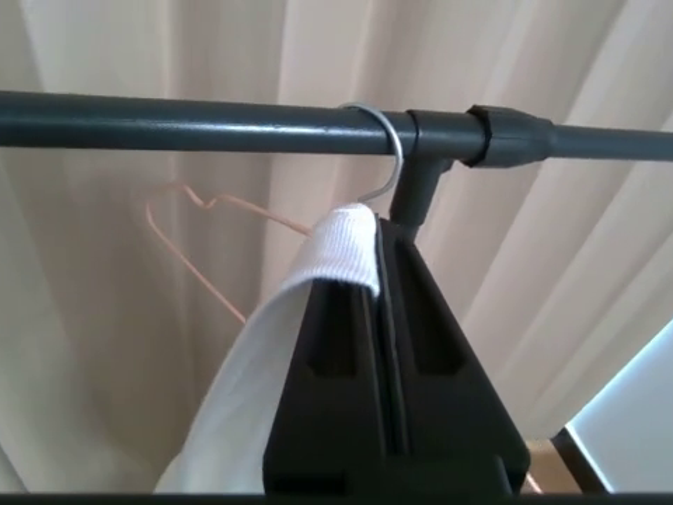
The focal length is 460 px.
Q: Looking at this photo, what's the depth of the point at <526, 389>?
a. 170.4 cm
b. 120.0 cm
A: b
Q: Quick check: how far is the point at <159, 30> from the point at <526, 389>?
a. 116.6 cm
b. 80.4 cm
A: a
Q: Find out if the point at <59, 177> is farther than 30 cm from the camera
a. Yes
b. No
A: a
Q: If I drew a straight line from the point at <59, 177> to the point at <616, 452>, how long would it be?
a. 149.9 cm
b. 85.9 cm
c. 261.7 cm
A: a
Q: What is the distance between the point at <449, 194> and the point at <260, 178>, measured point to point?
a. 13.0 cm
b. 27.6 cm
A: b
